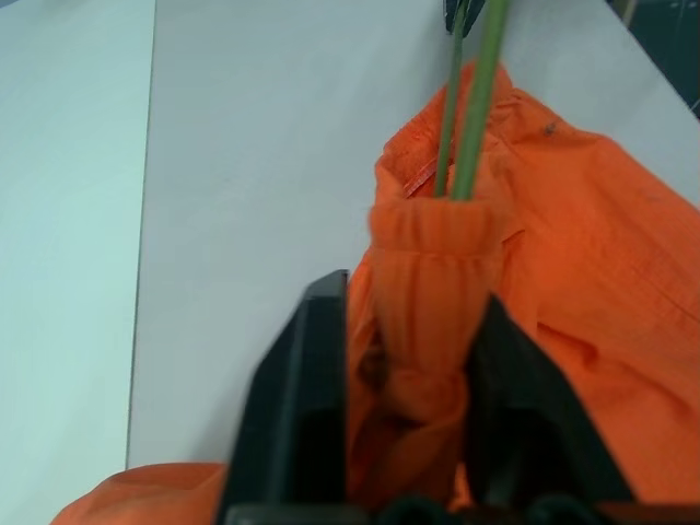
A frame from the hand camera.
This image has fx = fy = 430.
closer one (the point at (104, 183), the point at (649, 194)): point at (649, 194)
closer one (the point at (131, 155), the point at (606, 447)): point at (606, 447)
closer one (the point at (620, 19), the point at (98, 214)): point at (620, 19)
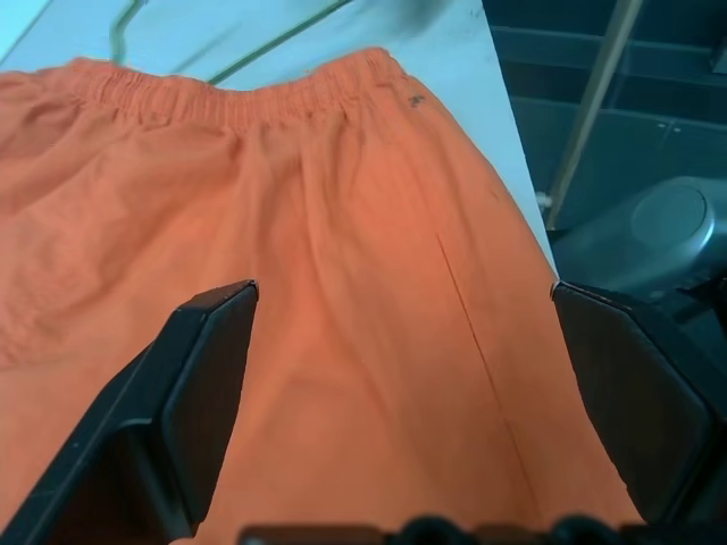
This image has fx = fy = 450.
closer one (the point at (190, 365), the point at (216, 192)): point at (190, 365)
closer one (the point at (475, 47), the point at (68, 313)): point at (68, 313)
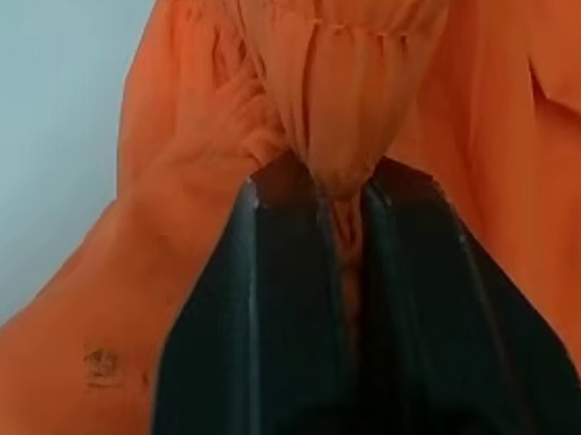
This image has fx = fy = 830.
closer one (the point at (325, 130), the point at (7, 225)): point at (325, 130)
